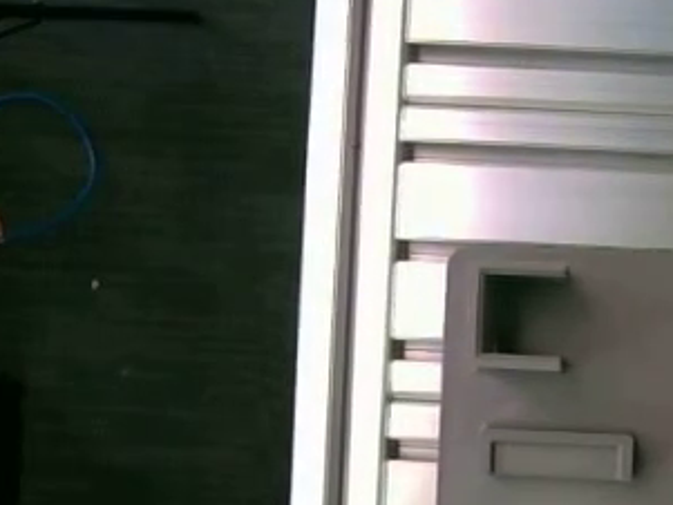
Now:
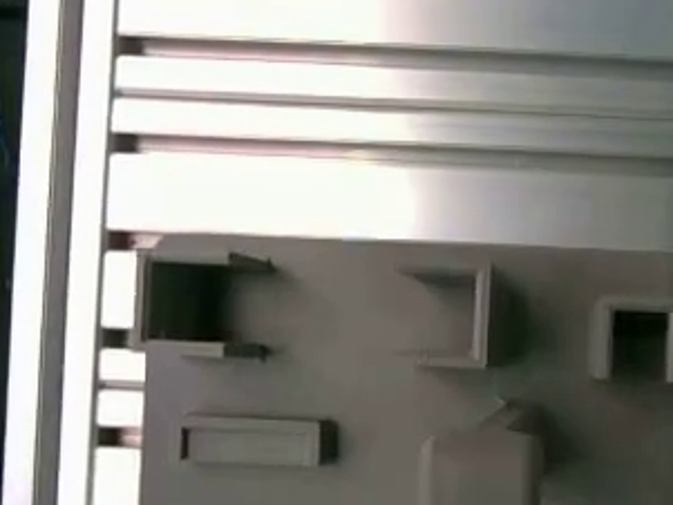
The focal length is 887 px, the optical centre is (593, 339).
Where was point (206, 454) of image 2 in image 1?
[515, 468]
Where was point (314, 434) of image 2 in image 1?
[626, 447]
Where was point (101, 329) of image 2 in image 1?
[391, 340]
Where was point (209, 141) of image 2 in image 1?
[500, 150]
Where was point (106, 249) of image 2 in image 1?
[395, 258]
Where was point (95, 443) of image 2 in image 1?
[384, 455]
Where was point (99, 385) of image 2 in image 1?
[390, 397]
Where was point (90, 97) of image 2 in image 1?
[378, 105]
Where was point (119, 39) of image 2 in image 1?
[407, 46]
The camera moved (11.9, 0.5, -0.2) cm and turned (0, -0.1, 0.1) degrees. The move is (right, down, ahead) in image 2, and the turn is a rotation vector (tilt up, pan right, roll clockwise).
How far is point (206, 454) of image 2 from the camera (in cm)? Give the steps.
Match in image 1: (515, 468)
Lens distortion: small
Corrected for the turn = (515, 468) rotated by (0, 0.1, -0.1) degrees = (517, 468)
Shift in x = 517 − 206 = 311 px
Pixels from centre = 517 − 593 = -76 px
Depth = (focal length × move right − pixels from centre × move ahead) ÷ shift = (887 × 11.9 − (-76) × (-0.2)) ÷ 311 = (10555.3 − 15.2) ÷ 311 = 10540.1 ÷ 311 = 33.9 cm
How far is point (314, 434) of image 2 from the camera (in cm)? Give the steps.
Match in image 1: (626, 447)
Lens distortion: small
Corrected for the turn = (626, 447) rotated by (0, 0.1, -0.1) degrees = (628, 447)
Shift in x = 628 − 314 = 314 px
Pixels from centre = 628 − 593 = 35 px
Depth = (focal length × move right − pixels from centre × move ahead) ÷ shift = (887 × 11.9 − 35 × (-0.2)) ÷ 314 = (10555.3 − (-7)) ÷ 314 = 10562.3 ÷ 314 = 33.6 cm
